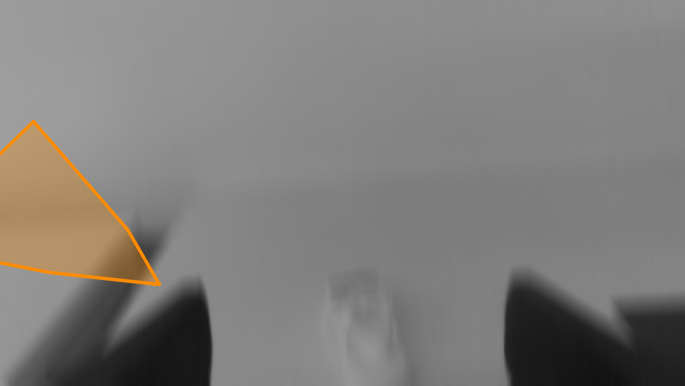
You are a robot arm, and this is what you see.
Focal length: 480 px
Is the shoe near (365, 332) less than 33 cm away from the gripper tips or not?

Yep.

